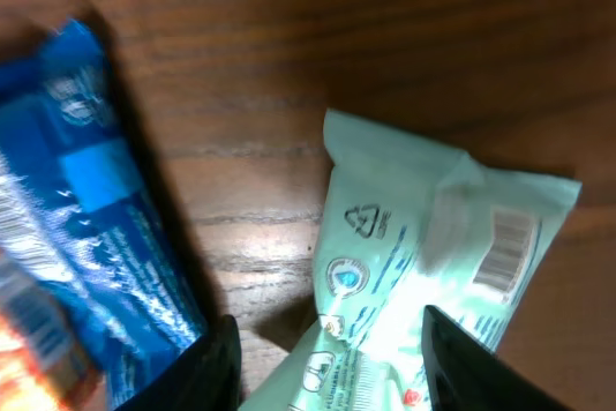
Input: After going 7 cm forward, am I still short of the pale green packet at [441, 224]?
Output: No
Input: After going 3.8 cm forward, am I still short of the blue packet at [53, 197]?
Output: No
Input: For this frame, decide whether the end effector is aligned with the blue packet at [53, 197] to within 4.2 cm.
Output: No
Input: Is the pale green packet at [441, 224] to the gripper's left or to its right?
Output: Right
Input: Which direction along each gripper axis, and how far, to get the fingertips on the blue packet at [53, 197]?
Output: Left 7.6 cm, up 2.9 cm, forward 2.5 cm
